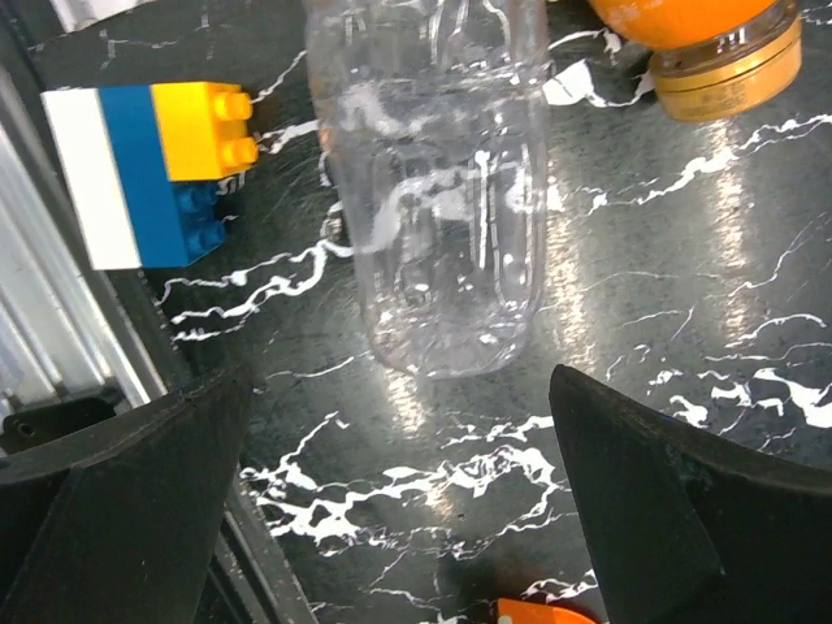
how far do the fingers have to go forward to get to the orange bottle @ (x=702, y=44)
In cm, please. A rough figure will do. Don't use digits.
Answer: seven centimetres
Relative to my fingertips, how far to the side is the orange bottle @ (x=702, y=44)? In cm, please. A rough figure will do. Don't use digits.
Answer: right by nine centimetres
